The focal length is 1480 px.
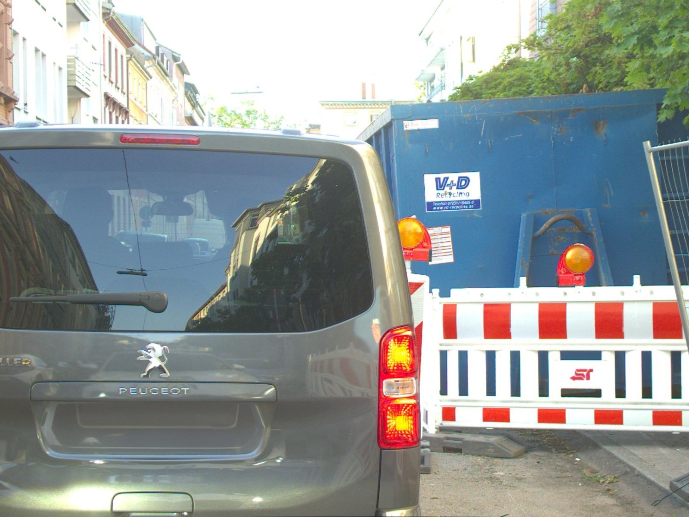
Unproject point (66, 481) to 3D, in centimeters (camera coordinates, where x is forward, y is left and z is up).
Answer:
(467, 88, -70)

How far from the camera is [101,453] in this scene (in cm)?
473

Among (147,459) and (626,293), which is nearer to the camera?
(147,459)

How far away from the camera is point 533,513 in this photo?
8273 millimetres

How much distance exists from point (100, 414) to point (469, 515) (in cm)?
387

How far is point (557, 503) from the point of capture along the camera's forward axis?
8.88 metres

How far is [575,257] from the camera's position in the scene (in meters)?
11.7

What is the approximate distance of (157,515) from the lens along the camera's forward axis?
4.68 metres

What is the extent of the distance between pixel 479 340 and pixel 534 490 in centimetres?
154

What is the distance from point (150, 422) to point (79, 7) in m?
46.2

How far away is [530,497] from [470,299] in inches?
61.4

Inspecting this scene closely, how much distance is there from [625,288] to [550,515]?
3828 millimetres

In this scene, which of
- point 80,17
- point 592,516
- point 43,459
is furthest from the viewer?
point 80,17

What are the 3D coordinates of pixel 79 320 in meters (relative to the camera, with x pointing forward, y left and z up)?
(4.72, 0.85, -0.20)

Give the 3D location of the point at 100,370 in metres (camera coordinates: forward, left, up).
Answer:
(4.67, 0.77, -0.35)

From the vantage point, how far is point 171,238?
474cm

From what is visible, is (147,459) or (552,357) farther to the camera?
(552,357)

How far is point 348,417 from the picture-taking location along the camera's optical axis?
4.75m

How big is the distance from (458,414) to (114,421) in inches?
229

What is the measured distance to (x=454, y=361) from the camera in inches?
466

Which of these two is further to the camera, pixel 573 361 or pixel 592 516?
pixel 573 361

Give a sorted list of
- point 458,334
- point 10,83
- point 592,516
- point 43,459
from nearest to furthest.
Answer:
point 43,459 < point 592,516 < point 458,334 < point 10,83

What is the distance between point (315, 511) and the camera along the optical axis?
15.6 feet
